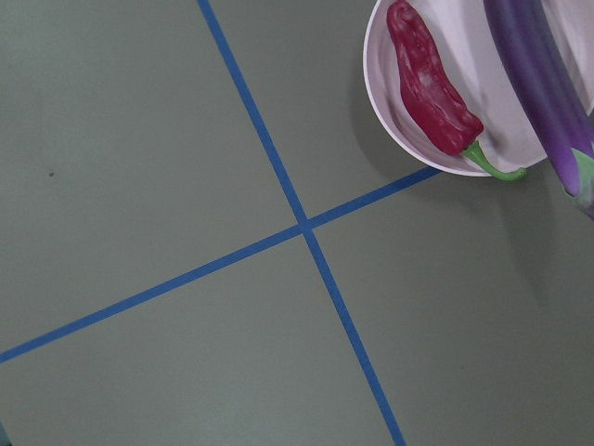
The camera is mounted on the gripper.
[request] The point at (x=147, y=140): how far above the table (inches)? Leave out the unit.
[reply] 0.0
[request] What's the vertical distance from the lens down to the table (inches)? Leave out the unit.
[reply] 16.4
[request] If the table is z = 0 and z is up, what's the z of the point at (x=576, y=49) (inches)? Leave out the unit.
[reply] 0.8
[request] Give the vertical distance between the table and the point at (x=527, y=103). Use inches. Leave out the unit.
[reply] 1.6
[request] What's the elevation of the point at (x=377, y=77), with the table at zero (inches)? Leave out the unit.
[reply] 0.7
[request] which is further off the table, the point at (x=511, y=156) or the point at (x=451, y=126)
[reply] point at (x=451, y=126)
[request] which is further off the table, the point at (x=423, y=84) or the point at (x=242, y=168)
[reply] point at (x=423, y=84)
